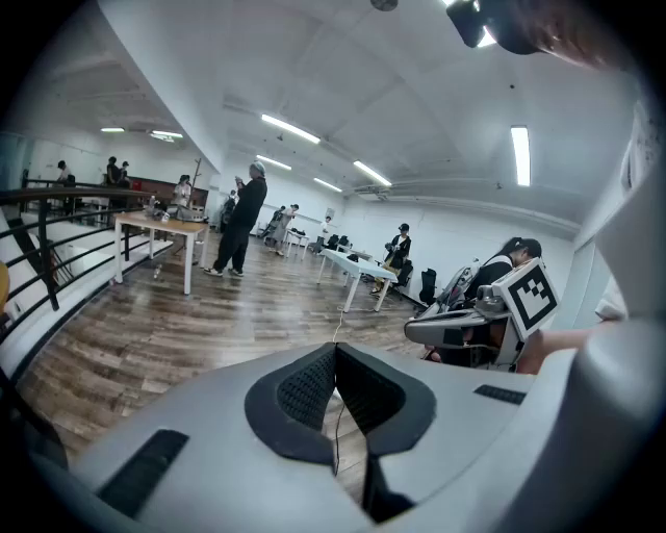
How much farther off is the spot at column 369, row 143 than the spot at column 234, row 297, in metres? A rough figure will do. Answer in a sentence.
Answer: The extra depth of the spot at column 369, row 143 over the spot at column 234, row 297 is 1.7 m.
Going by depth from the camera, is the spot at column 467, row 250 the nearer one relative to the spot at column 303, row 175? (Y/N)
Answer: Y
What distance separates the spot at column 298, row 257 from the camera, in metres? A rough figure will do. Answer in a sentence.
Answer: The range from the camera to the spot at column 298, row 257 is 5.3 m.
